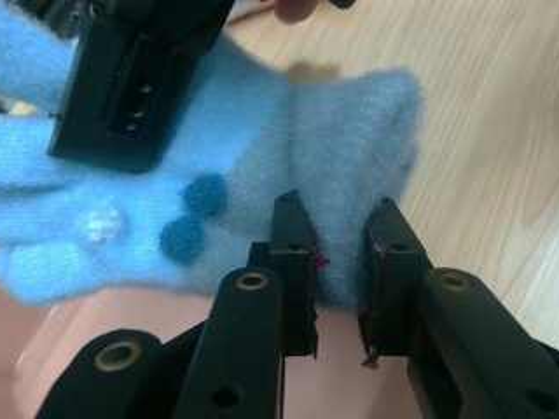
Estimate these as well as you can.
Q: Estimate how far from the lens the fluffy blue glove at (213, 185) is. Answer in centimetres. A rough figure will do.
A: 12 cm, roughly.
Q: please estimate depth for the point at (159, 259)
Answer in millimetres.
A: About 109 mm.
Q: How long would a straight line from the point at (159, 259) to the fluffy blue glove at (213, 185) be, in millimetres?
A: That's roughly 27 mm.
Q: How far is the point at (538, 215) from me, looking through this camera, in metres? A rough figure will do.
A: The point at (538, 215) sits about 0.20 m away.
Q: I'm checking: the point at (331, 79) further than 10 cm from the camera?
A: yes
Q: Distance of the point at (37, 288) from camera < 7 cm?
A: no
